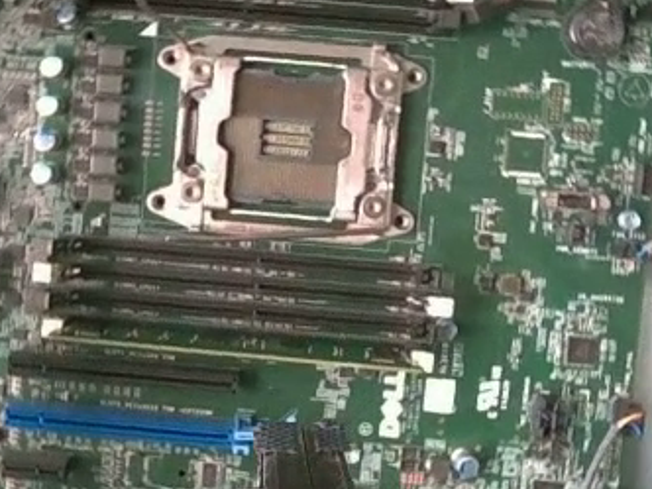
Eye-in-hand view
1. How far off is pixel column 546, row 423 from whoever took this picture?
Roughly 314 millimeters
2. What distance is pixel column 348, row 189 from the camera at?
Roughly 296 millimeters
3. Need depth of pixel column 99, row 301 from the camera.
Roughly 295 millimeters
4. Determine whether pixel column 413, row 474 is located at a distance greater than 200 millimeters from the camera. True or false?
True
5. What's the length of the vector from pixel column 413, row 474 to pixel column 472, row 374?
Roughly 46 millimeters
